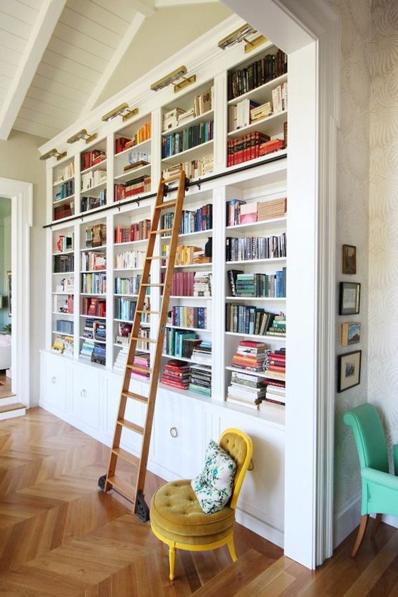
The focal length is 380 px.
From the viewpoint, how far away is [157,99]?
3416 mm

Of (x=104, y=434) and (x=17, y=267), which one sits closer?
(x=104, y=434)

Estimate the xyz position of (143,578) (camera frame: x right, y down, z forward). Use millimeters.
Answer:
(-302, 1526, 2074)

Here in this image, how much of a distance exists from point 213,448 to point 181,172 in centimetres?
207

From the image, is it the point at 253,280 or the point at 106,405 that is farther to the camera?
the point at 106,405

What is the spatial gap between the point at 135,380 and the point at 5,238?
6.81 meters

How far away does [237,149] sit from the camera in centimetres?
280

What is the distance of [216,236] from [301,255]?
3.07ft

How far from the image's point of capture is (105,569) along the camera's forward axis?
84.3 inches

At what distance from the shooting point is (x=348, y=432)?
241 centimetres

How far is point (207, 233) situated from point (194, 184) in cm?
43

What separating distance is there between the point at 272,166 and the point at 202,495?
212cm

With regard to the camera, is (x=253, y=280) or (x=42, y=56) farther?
(x=42, y=56)

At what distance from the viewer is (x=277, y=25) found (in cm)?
192

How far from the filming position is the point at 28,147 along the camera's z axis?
5.00m

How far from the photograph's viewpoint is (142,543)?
2.38 meters

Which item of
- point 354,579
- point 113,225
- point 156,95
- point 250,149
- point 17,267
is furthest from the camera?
point 17,267

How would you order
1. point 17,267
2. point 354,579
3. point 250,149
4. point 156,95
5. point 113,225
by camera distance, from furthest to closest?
point 17,267 > point 113,225 > point 156,95 > point 250,149 > point 354,579

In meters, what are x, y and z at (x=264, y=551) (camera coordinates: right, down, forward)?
(0.40, 1.54, 2.31)

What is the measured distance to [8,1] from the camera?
11.1 ft

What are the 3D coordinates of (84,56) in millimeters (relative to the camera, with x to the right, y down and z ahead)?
(-1224, -2580, 4059)

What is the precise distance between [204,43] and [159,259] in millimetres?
1700

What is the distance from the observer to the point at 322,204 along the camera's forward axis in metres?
2.07
